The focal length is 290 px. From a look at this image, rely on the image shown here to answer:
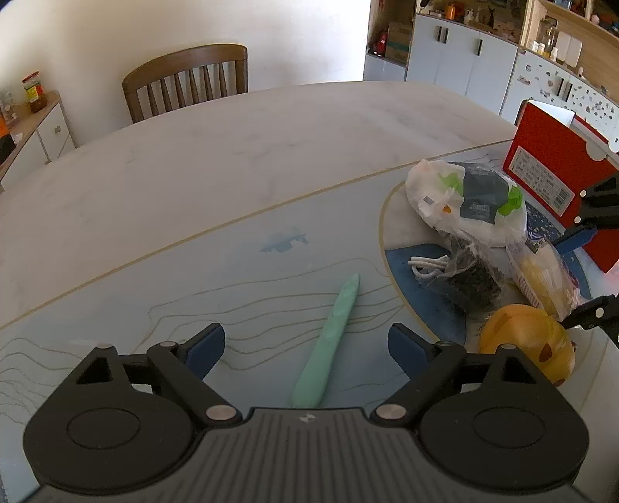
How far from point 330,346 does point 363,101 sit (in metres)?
0.414

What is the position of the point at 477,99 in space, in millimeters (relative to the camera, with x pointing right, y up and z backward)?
(1331, 1215, -1705)

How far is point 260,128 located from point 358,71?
3.739ft

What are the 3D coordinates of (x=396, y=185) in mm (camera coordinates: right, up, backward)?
(88, 69, -267)

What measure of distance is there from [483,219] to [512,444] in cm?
21.6

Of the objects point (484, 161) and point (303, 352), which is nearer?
point (303, 352)

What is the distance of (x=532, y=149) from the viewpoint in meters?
0.258

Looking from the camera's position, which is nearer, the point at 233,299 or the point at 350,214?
the point at 233,299

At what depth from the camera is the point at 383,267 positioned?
201mm

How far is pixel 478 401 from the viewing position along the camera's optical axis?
0.055 m

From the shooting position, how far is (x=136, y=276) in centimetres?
18.7

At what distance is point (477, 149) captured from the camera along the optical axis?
1.141 ft

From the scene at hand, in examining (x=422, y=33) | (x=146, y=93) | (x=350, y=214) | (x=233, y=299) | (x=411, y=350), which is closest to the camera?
(x=411, y=350)

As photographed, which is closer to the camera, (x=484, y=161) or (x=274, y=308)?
(x=274, y=308)

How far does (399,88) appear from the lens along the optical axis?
0.499 metres

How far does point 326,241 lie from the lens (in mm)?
215

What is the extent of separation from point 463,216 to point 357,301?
4.64 inches

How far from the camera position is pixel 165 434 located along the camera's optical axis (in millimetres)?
47

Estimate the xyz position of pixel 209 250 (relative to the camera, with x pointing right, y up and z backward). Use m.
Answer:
(-0.072, 0.005, -0.206)

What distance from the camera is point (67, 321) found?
0.156 metres

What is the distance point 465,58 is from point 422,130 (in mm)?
2117

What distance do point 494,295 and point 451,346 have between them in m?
0.095

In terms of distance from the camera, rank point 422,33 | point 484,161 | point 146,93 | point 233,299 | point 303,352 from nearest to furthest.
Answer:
point 303,352 → point 233,299 → point 484,161 → point 146,93 → point 422,33
